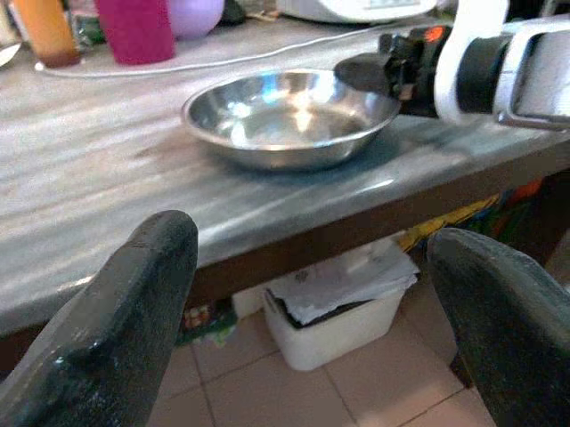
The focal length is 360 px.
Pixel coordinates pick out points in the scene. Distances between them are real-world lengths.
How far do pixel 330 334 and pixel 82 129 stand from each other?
641 millimetres

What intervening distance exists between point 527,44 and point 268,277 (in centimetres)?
20.0

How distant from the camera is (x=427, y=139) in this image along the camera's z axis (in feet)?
0.873

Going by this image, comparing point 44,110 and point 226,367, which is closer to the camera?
point 44,110

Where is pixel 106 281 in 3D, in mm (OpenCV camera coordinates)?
(-33, 13, 65)

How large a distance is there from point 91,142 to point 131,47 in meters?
0.235

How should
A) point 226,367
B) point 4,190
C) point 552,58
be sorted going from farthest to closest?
1. point 226,367
2. point 4,190
3. point 552,58

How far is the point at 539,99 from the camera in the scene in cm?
20.2

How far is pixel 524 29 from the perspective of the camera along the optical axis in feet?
0.676

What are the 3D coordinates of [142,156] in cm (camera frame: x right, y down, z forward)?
(-10.8, -4.1, 26.6)

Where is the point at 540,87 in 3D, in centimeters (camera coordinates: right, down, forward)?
(13.9, -6.9, 20.1)

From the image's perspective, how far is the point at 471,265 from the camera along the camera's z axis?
82 mm

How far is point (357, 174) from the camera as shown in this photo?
23.8 centimetres

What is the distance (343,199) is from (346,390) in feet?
2.454

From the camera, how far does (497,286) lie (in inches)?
2.85

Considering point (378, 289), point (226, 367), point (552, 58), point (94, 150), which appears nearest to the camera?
point (552, 58)

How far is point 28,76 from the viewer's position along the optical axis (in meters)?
0.435

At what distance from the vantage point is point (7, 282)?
0.171 meters

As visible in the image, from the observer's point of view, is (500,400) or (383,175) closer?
(500,400)

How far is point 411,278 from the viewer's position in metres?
0.776

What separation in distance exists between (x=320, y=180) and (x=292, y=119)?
0.280ft

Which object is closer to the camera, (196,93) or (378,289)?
(196,93)

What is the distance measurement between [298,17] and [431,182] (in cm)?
53.6
